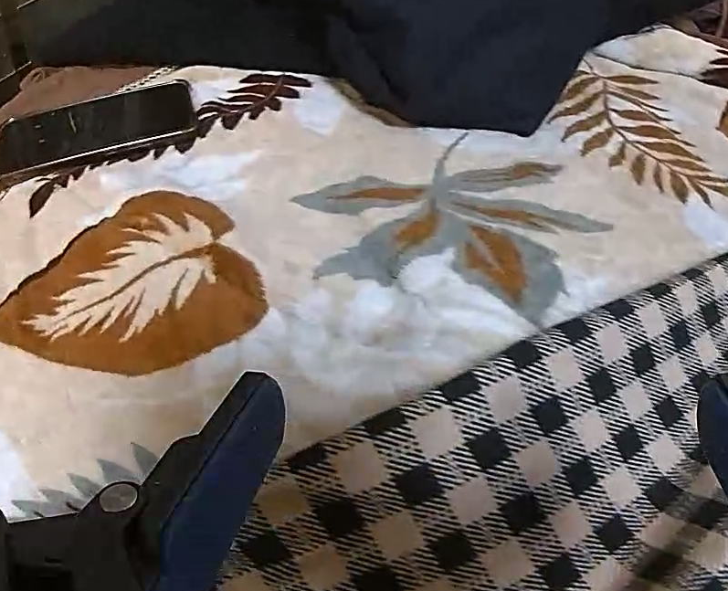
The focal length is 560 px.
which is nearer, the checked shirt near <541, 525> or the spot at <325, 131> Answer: the checked shirt near <541, 525>
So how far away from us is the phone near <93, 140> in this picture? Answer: 361 millimetres
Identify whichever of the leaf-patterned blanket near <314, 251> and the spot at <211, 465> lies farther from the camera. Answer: the leaf-patterned blanket near <314, 251>
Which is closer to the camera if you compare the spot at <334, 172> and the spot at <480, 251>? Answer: the spot at <480, 251>
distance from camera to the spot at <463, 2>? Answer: 332 millimetres
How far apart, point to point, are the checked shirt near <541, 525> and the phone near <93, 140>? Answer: 366 millimetres
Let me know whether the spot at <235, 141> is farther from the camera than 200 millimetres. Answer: yes
